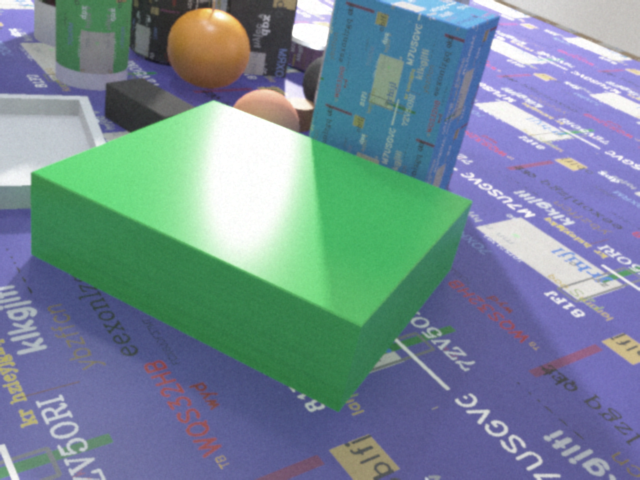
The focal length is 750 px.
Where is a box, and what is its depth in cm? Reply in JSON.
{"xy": [252, 242], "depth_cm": 39.2}
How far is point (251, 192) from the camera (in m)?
0.440
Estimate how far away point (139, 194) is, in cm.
41.3
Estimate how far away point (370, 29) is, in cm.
48.5
